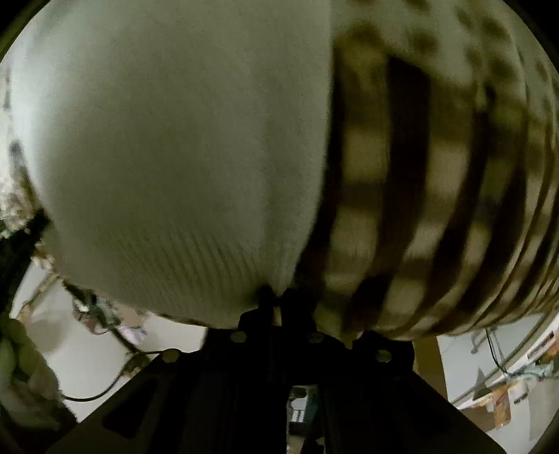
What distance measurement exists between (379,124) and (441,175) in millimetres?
32

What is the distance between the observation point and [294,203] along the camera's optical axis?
8.5cm

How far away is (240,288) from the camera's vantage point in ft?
0.338

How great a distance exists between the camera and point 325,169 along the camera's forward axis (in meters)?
0.081

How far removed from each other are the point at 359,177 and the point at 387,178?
11mm

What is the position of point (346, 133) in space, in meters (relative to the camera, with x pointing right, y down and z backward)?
(0.025, -0.035, -0.073)

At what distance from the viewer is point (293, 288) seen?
10.7cm

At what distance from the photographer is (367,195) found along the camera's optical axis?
0.080 metres

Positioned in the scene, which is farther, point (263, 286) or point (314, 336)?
point (263, 286)

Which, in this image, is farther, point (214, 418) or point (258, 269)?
point (258, 269)

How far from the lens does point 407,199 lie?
0.246 feet

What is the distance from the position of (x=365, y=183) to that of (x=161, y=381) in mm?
104

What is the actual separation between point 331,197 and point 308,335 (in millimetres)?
57

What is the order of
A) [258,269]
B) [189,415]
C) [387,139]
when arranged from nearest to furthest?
[189,415], [387,139], [258,269]

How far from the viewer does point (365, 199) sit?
81 mm

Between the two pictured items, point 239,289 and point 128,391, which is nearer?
point 128,391

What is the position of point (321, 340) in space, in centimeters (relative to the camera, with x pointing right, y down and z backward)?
(1.7, 4.5, -7.7)

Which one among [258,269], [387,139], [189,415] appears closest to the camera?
[189,415]

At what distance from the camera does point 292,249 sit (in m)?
0.095

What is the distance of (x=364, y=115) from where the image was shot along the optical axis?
0.220ft

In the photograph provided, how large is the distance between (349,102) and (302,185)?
3.7cm

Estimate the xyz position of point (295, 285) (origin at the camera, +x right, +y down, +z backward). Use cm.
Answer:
(0.8, 3.0, -10.7)

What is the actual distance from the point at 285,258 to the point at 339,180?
0.042 m
